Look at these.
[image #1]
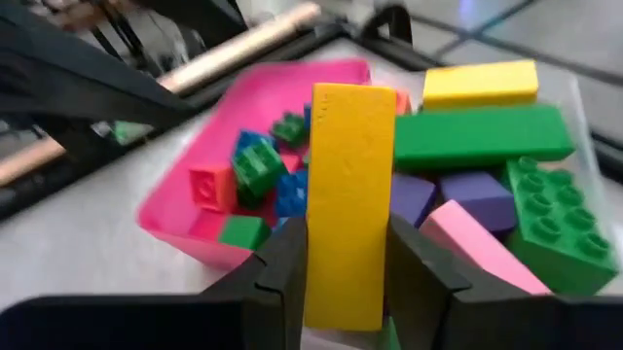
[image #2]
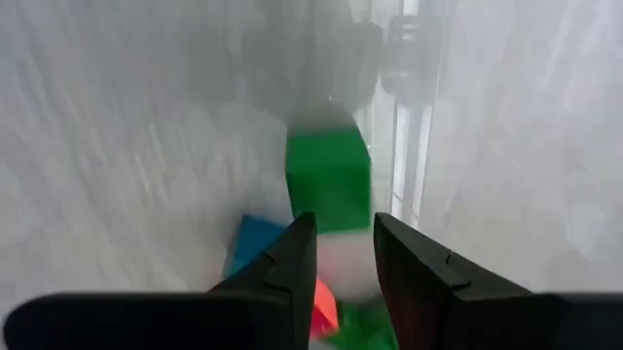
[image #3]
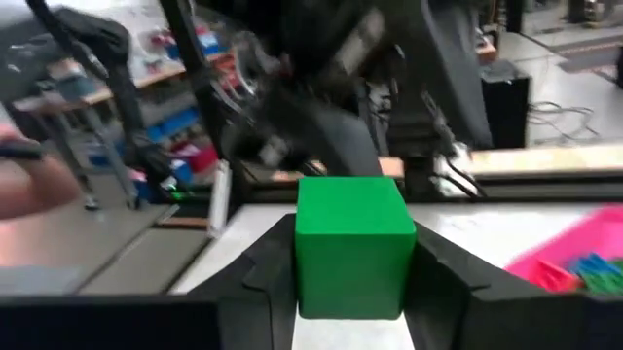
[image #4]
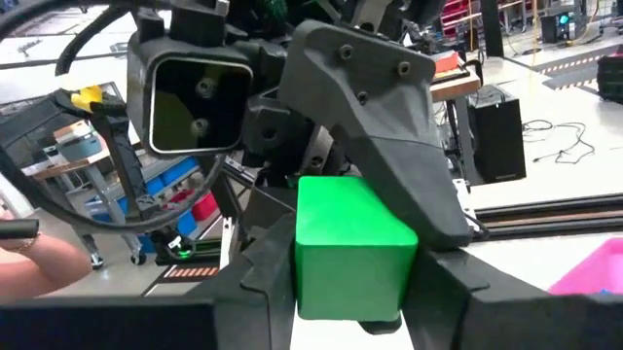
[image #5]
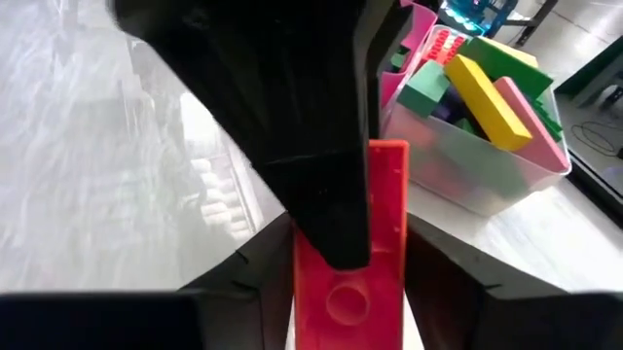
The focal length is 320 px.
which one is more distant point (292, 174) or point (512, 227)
Comparing point (512, 227) and point (292, 174), the more distant object is point (512, 227).

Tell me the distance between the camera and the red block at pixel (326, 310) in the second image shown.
Looking through the camera, the red block at pixel (326, 310) in the second image shown is about 16.4 cm away.

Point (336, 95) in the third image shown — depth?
Point (336, 95) in the third image shown has a depth from the camera of 16.7 cm.

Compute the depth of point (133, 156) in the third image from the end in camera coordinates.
The distance from the camera to point (133, 156) in the third image from the end is 68.2 cm.

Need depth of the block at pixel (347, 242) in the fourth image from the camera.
The camera's distance to the block at pixel (347, 242) in the fourth image comes out to 7.8 cm.

